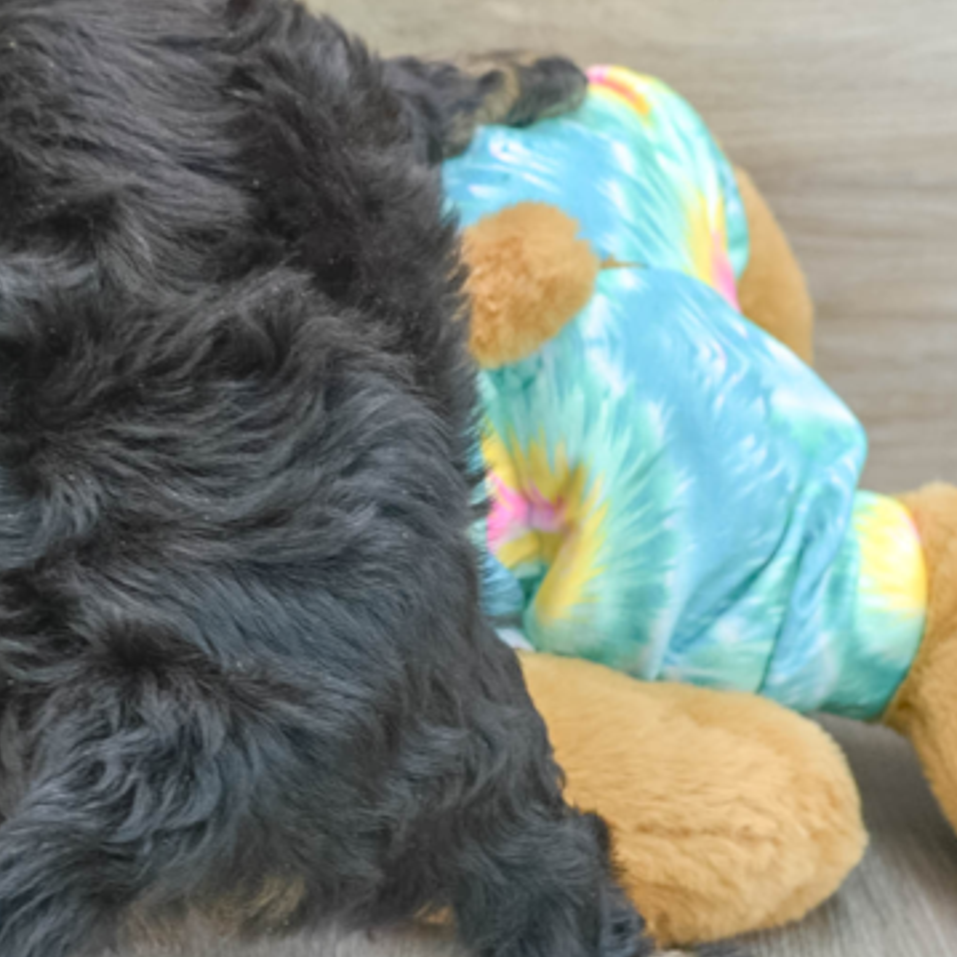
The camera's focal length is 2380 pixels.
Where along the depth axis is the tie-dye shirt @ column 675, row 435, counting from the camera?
Roughly 53.2 centimetres from the viewpoint.
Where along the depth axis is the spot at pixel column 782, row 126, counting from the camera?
Roughly 65.9 centimetres from the viewpoint.
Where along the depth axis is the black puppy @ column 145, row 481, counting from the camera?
Roughly 43.3 centimetres from the viewpoint.
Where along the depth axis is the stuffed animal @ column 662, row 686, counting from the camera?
Roughly 54.9 centimetres from the viewpoint.
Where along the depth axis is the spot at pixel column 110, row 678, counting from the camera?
Roughly 42.8 centimetres from the viewpoint.
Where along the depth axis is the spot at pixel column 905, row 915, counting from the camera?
Roughly 55.8 centimetres from the viewpoint.
